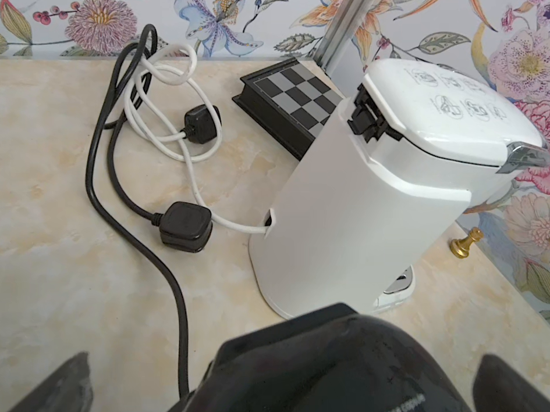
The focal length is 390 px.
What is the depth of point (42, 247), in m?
0.33
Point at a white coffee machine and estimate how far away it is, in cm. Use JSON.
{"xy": [366, 194], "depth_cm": 29.0}
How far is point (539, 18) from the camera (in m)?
0.59
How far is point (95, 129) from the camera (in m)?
0.42
